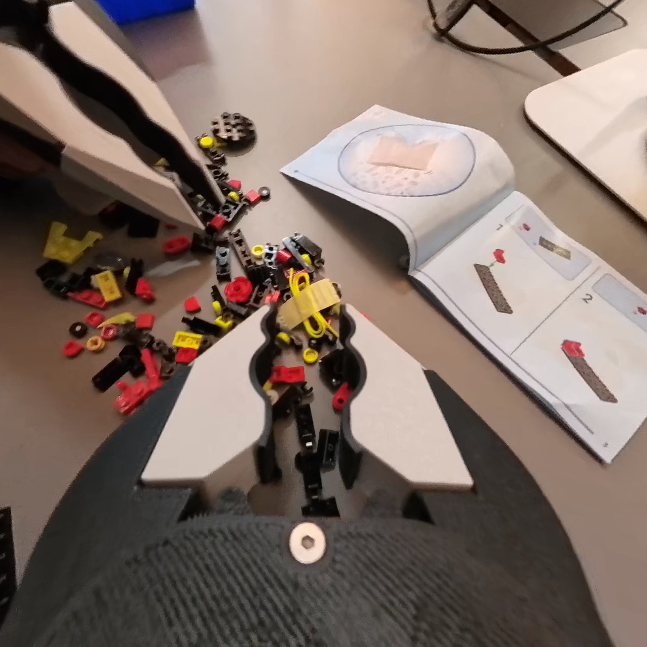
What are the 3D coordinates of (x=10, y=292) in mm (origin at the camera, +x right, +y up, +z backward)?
(-179, 17, -166)

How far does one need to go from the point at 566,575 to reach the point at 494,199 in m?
0.208

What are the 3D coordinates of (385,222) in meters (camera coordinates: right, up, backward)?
(0.040, 0.066, -0.203)

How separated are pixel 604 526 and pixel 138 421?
200 millimetres

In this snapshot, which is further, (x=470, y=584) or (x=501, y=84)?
(x=501, y=84)

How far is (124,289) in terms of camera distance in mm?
172

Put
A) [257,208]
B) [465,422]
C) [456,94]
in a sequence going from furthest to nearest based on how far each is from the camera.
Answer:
[456,94] → [257,208] → [465,422]

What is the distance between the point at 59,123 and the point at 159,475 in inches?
5.76

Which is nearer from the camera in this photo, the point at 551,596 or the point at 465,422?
the point at 551,596

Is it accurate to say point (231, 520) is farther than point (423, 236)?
No

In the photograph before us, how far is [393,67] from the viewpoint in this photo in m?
0.265

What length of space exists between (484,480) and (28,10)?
0.774ft

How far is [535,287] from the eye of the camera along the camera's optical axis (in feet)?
0.619

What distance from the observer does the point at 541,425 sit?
0.159m

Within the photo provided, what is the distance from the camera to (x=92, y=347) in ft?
0.503

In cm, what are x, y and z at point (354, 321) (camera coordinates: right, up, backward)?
(1.2, 0.1, -11.8)

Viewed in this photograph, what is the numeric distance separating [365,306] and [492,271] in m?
0.080

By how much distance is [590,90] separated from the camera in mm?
261

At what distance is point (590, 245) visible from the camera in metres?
0.206

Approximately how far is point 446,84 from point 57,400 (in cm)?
34.9

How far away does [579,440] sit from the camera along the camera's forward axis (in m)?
0.157

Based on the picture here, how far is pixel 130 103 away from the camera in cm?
14.8

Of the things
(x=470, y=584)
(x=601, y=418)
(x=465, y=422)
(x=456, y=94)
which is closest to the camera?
(x=470, y=584)
